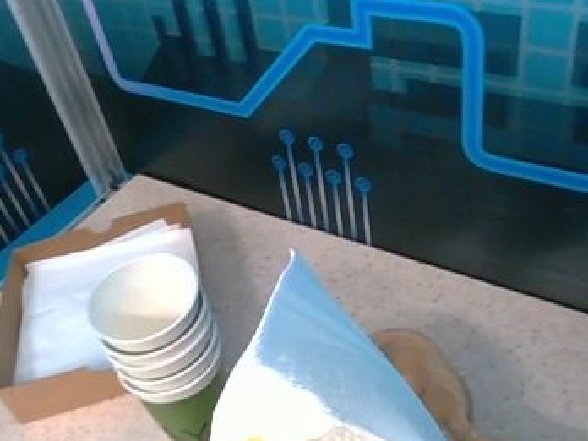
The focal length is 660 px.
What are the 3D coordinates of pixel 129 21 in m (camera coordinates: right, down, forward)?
(-0.190, -0.230, 0.758)

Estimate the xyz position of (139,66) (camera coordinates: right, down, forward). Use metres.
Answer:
(-0.188, -0.187, 0.802)

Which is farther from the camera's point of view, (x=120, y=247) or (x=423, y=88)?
(x=120, y=247)

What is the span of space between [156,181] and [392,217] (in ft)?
1.209

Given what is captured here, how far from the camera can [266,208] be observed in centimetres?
82.9

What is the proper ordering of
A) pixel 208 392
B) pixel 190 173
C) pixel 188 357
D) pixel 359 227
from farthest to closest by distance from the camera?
pixel 190 173, pixel 359 227, pixel 208 392, pixel 188 357

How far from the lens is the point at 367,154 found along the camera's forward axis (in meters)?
0.678

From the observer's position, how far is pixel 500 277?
0.676 metres

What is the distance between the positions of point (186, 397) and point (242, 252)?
11.04 inches

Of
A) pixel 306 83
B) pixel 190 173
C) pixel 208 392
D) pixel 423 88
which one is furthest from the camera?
pixel 190 173

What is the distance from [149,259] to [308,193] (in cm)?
28.3

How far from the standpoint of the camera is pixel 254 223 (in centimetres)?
82.1

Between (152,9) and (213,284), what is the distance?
12.32 inches

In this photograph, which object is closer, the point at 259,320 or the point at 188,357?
the point at 188,357

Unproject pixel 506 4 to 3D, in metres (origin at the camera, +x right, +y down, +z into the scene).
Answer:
(0.160, -0.163, 0.502)

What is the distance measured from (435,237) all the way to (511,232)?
86 millimetres

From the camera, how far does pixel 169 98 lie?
80.4 cm

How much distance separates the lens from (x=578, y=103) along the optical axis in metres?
0.518

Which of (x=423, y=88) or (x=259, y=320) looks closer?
(x=423, y=88)

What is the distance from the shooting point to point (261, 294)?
0.728 metres

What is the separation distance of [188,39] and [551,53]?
0.386 m

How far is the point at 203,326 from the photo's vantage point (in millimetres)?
506

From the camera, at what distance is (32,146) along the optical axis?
2.876 ft
